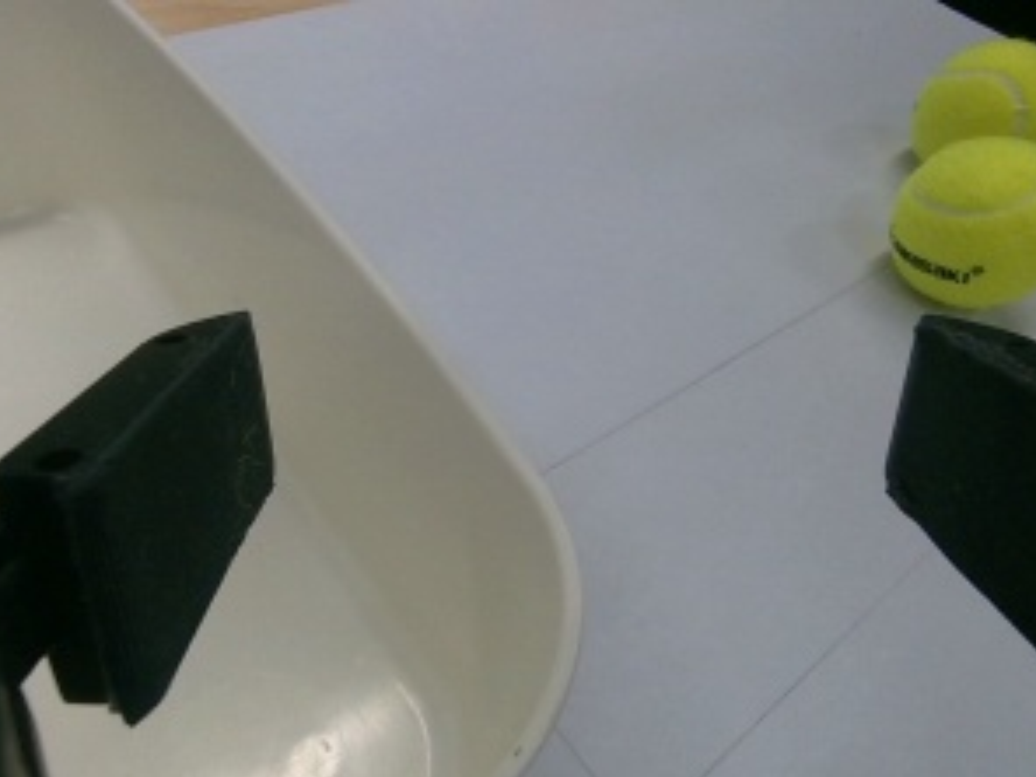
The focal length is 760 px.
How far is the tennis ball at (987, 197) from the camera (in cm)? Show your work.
Actual span ~ 6.3 cm
Endpoints: (987, 138), (987, 306)
Span in the image = 306 - 138 = 168 px
Depth = focal length * actual span / span in the image = 760 * 6.3 / 168 = 28.5 cm
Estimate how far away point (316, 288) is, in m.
0.165
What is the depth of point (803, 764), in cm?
19.2
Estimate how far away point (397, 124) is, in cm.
34.1
